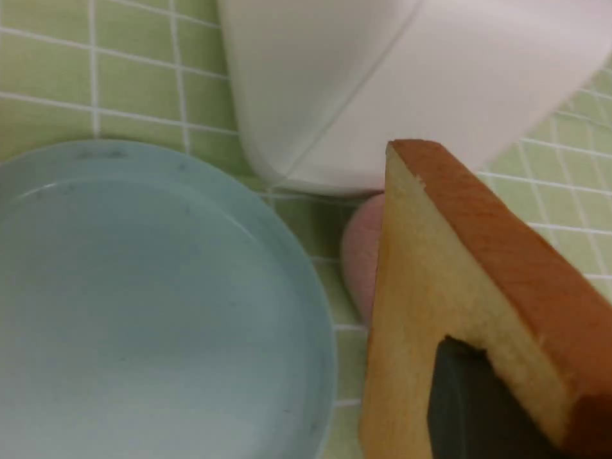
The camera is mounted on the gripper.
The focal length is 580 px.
- which of the slice near (439,268) and the plate near (106,305) does the camera see from farther away
- Of the slice near (439,268) and the plate near (106,305), the more remote from the camera is the plate.
- How far does point (260,214) sit from the plate near (106,305)? A rough figure will do.
- A straight line from the plate near (106,305) to point (260,214) would be 10 centimeters long.
- Which is the far one, point (412,250) or point (587,235)?
- Checking point (412,250) against point (587,235), the farther from the camera turns out to be point (587,235).
- How far are point (419,216) and the slice near (439,268) from each other? A rough figure will do.
- The straight-line distance between point (419,216) and the slice near (439,268) is 2 centimeters.
- Compared to point (499,265), how much farther from the lens is point (260,214)? A rough figure will do.
- Point (260,214) sits deeper in the scene than point (499,265), by 22 centimeters.
- Report the depth value at point (542,367). A rough figure will do.
- In camera coordinates, point (542,367) has a depth of 8 centimeters.
- Estimate the camera's range to point (261,216). A rough figure will do.
- Point (261,216) is at a depth of 32 centimeters.
